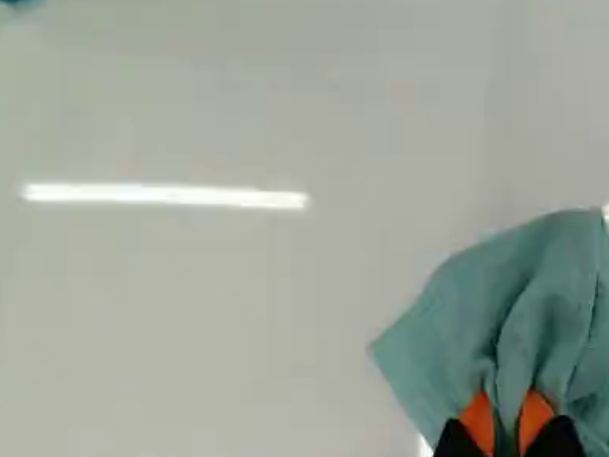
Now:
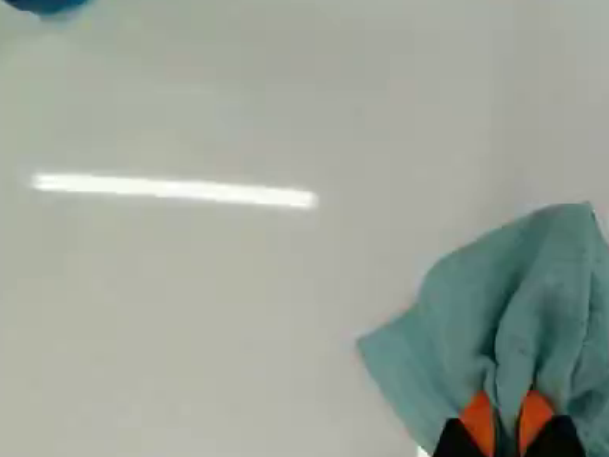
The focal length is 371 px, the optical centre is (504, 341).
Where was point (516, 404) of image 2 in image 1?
moved
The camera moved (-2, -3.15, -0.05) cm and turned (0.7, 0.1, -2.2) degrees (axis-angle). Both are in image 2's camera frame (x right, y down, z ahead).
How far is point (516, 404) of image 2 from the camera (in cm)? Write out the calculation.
Same point in image 1: it moved, so can't triangulate
Depth ≈ 14.7 cm
